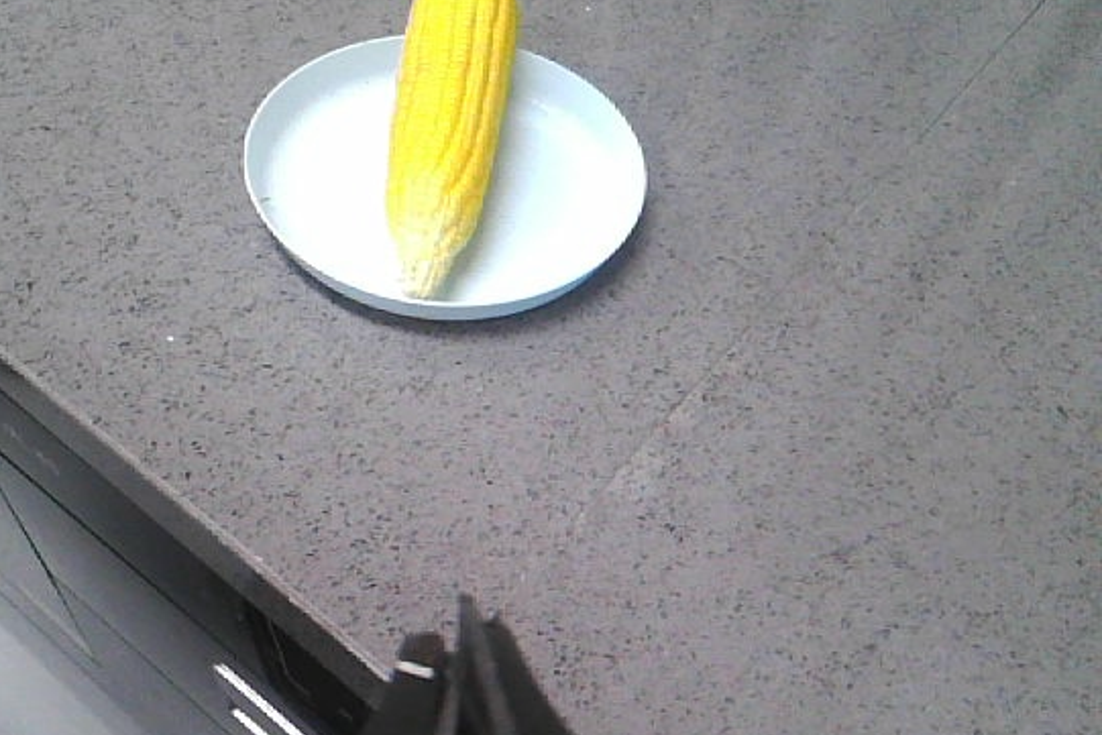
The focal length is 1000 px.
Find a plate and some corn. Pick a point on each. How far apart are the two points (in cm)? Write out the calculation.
Plate: at (565, 200), depth ≈ 47.5 cm
Corn: at (461, 33), depth ≈ 45.4 cm
Gap in the image plane ≈ 8.6 cm
Depth gap = 47.5 − 45.4 = 2.1 cm
Total distance = √(gap in the image plane² + depth gap²) = √(8.6² + 2.1²) = 8.9 cm
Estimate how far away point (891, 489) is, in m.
0.397
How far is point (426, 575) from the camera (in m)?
0.361
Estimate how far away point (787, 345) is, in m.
0.437
